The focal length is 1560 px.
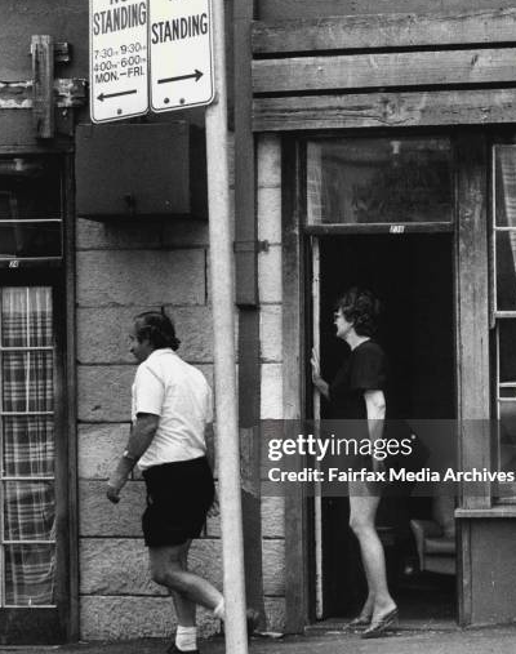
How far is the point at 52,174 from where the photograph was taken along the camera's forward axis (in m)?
9.74

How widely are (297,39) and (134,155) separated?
3.87 feet

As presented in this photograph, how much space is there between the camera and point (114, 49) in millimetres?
6671

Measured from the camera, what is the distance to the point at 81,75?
9.51m

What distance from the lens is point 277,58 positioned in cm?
926

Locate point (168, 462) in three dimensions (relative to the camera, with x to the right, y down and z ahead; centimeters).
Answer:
(-47, 70, 811)

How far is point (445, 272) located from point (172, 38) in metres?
5.29

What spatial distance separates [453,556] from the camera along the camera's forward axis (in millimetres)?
10213

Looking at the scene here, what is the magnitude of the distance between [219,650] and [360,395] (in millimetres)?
1684

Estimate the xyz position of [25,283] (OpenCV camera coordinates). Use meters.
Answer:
(-1.46, -0.28, 9.83)

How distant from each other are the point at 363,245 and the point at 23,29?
100 inches

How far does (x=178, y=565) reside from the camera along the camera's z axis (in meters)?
8.15

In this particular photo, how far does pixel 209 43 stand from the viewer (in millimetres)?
5790

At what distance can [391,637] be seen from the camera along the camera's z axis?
29.7 ft

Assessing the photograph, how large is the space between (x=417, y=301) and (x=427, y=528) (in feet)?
5.40

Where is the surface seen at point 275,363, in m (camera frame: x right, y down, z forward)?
(0.10, 0.22, 9.31)

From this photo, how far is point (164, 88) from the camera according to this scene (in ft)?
19.3

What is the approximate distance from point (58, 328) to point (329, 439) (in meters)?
1.84
